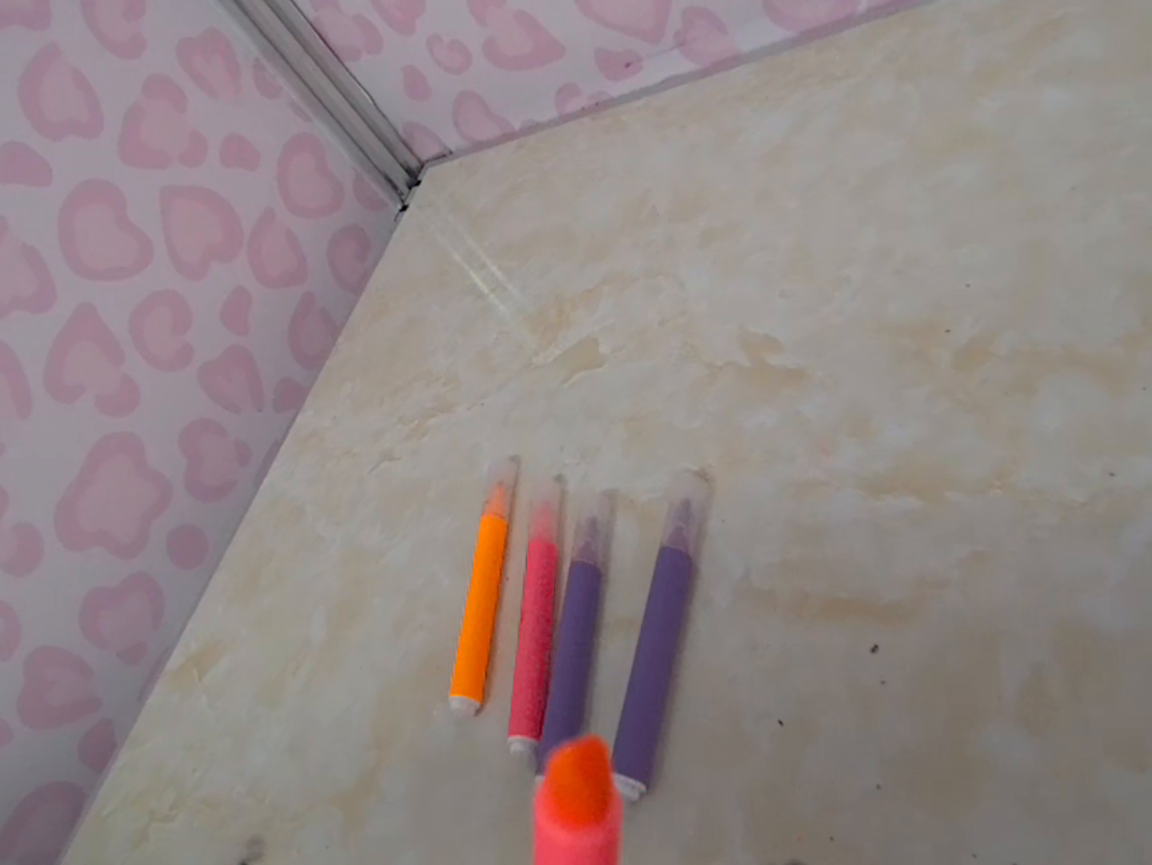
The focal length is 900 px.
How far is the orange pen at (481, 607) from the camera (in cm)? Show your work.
True size ≈ 13.4 cm
Opposite edges: (464, 709), (506, 459)
Size in pixels = √((506 - 464)² + (709 - 459)²) = 254 px
Distance from the camera = focal length × true size / size in pixels = 900 × 13.4 / 254 = 47.5 cm
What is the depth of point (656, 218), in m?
0.552
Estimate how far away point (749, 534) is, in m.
0.385
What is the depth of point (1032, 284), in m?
0.370
